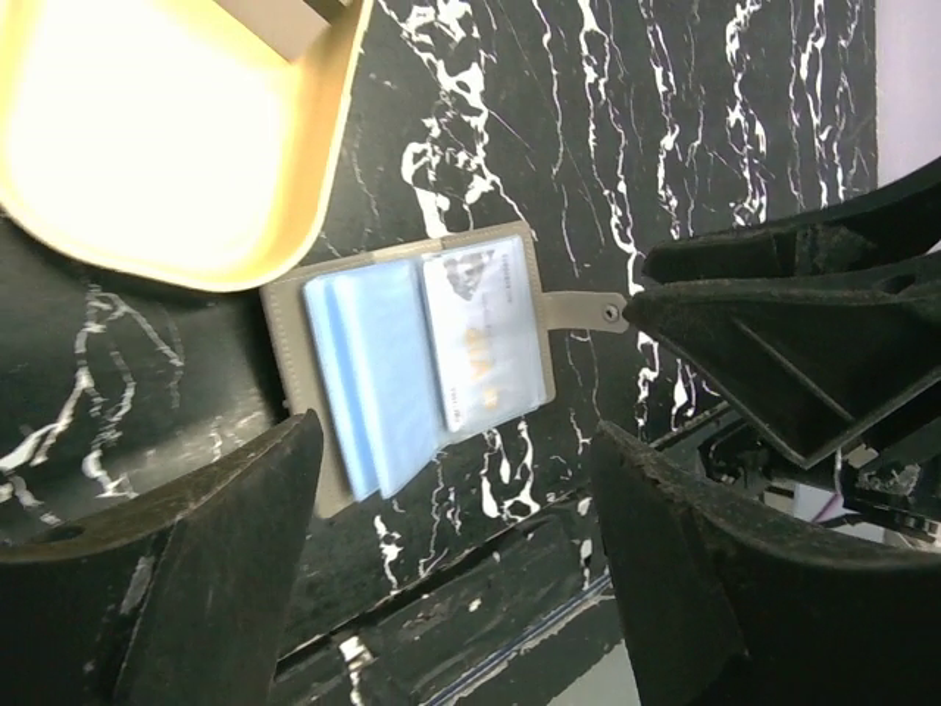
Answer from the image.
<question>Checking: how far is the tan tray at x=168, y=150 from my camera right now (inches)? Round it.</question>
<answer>Roughly 8 inches.</answer>
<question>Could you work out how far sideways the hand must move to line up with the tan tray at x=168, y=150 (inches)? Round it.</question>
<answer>Probably 4 inches left.</answer>
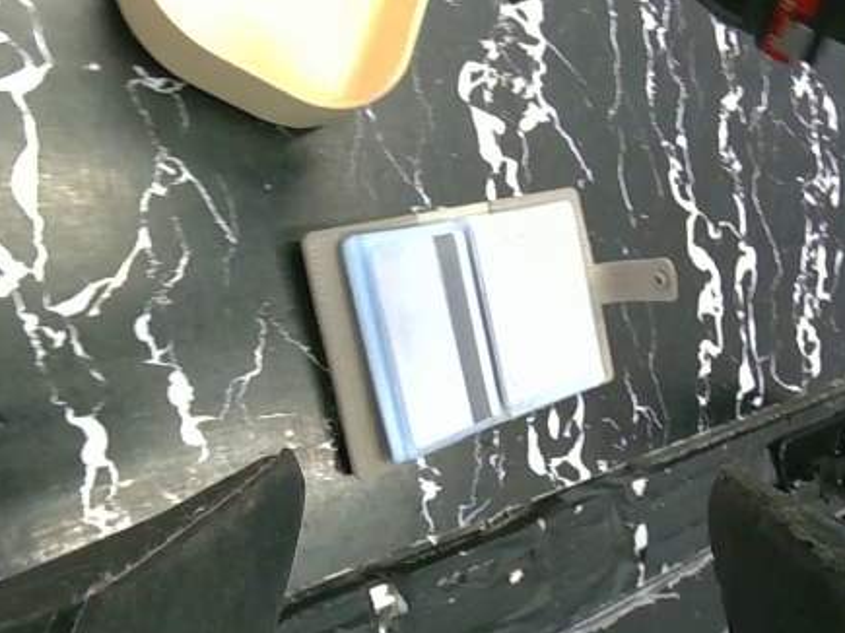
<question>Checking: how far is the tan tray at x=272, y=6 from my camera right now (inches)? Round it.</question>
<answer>Roughly 12 inches.</answer>
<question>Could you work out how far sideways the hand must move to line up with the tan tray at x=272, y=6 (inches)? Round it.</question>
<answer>Probably 4 inches left.</answer>
